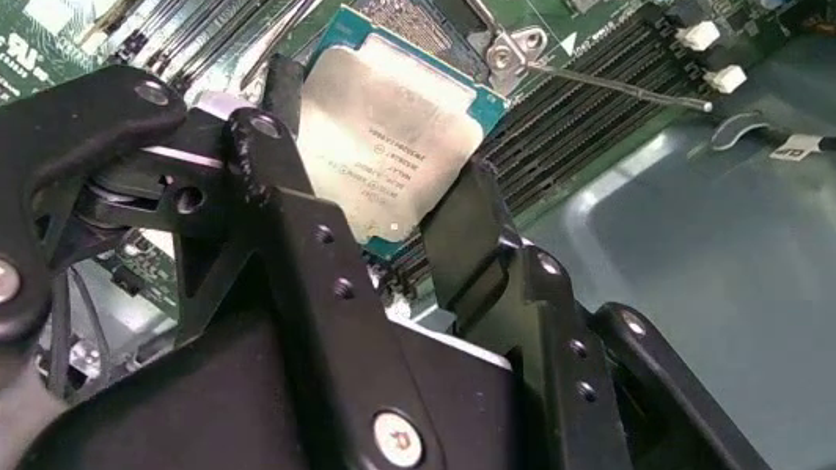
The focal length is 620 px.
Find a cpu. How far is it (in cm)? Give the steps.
Position in the image: (390, 151)
Edge pixels: (303, 80), (451, 184)
Apparent size = sqrt((451 - 303)**2 + (184 - 80)**2) = 181 px
Physical size ~ 4.3 cm
Depth = focal length * physical size / apparent size = 620 * 4.3 / 181 = 14.7 cm
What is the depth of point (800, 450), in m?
0.14
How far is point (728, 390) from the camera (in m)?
0.16
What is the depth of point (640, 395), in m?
0.10
